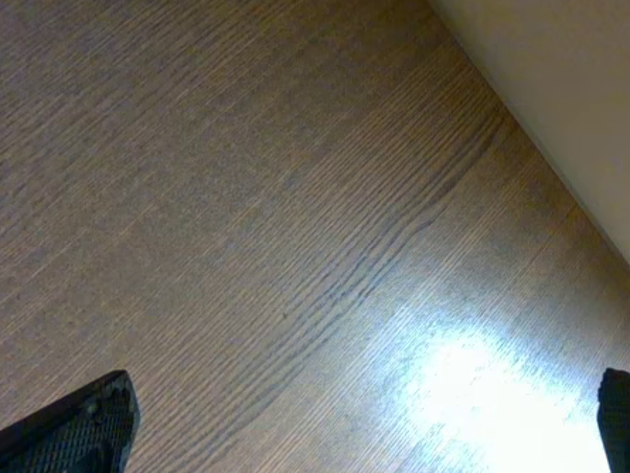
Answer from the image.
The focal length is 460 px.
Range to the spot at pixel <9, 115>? Approximately 25.4 cm.
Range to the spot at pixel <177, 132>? Approximately 27.6 cm.
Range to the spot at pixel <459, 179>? Approximately 32.5 cm.
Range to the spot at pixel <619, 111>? Approximately 26.5 cm.
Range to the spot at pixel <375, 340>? Approximately 30.8 cm.
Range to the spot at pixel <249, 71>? Approximately 28.6 cm.
